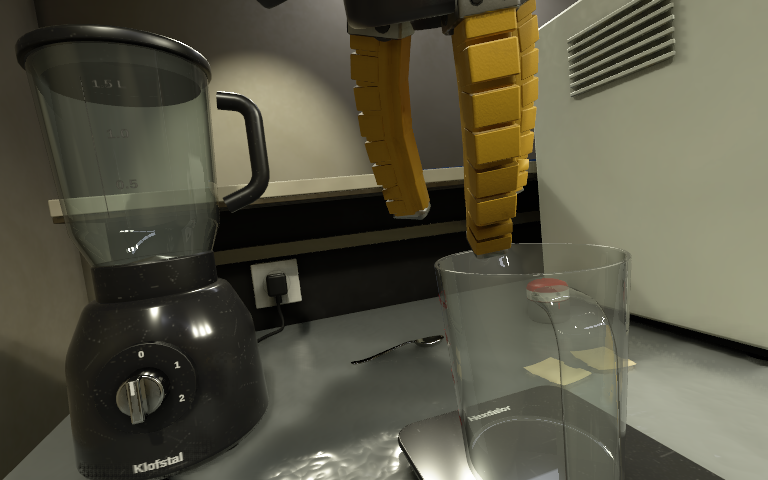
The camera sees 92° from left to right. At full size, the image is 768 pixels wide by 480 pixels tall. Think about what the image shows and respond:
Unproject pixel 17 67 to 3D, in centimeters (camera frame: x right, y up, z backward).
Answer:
(-140.2, 66.0, -142.5)

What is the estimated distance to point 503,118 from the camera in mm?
132

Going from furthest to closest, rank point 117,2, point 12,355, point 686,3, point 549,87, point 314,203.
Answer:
point 117,2
point 12,355
point 314,203
point 549,87
point 686,3

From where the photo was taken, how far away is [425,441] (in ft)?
0.972

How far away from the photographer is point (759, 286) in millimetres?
376

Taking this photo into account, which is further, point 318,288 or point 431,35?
point 431,35

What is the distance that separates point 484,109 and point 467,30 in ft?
0.083

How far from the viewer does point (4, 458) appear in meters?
1.105

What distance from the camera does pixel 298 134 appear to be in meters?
1.963

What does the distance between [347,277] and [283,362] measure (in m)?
0.248

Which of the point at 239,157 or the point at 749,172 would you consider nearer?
the point at 749,172

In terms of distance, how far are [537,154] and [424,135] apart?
1.595m

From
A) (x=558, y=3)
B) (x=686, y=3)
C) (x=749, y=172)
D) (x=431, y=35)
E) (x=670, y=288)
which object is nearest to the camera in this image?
(x=749, y=172)

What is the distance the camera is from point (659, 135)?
45.0cm

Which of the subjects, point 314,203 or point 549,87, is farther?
point 314,203

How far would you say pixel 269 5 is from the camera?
0.332 ft

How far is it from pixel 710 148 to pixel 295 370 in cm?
55.5

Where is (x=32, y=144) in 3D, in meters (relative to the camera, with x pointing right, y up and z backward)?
(-1.372, 0.373, -1.454)

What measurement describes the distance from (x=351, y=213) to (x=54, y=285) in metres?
1.453

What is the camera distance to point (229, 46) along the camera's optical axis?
1842 mm

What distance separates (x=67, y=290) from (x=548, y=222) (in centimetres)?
186.7

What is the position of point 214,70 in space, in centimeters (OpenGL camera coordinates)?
(-83.1, 83.1, -182.7)

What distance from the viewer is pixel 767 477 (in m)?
0.249
